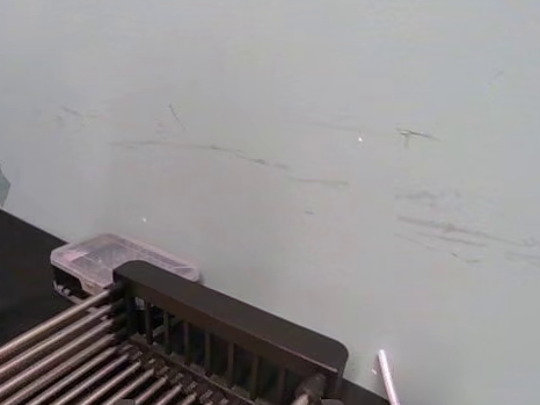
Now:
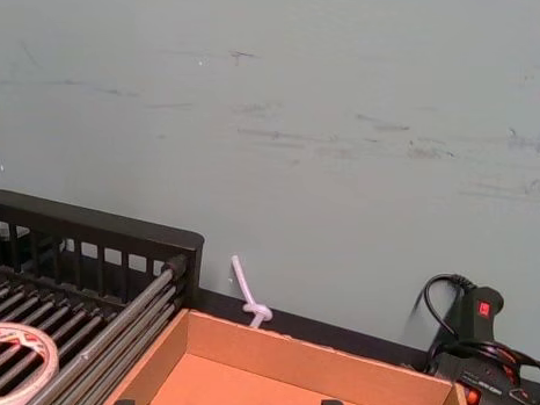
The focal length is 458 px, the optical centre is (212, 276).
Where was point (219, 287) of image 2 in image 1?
[360, 377]
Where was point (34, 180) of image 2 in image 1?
[173, 237]
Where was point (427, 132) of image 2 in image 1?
out of view
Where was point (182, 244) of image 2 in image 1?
[323, 361]
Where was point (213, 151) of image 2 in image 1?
[367, 236]
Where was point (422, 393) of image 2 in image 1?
out of view
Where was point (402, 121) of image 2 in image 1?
out of view
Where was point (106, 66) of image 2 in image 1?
[253, 135]
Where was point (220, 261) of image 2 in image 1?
[364, 352]
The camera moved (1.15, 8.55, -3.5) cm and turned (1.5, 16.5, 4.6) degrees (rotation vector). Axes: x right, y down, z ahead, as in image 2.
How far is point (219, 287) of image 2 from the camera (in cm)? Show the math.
In image 1: (360, 377)
Lens distortion: small
Without the rotation = (360, 377) rotated by (-1.5, -16.5, -4.6) degrees = (231, 378)
Disparity in y = 378 - 287 = 91 px
Pixels from centre = 378 - 276 = 102 px
Depth = (focal length × move down - pixels from centre × move ahead) / disparity = (458 × 8.55 - 102 × (-3.5)) / 91 = (3915.9 - (-357)) / 91 = 4272.9 / 91 = 47.0 cm
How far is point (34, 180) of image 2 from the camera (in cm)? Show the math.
In image 1: (173, 237)
Lens distortion: small
Without the rotation = (173, 237) rotated by (-1.5, -16.5, -4.6) degrees = (30, 256)
Disparity in y = 256 - 180 = 76 px
Pixels from centre = 256 - 276 = -20 px
Depth = (focal length × move down - pixels from centre × move ahead) / disparity = (458 × 8.55 - (-20) × (-3.5)) / 76 = (3915.9 - 70) / 76 = 3845.9 / 76 = 50.6 cm
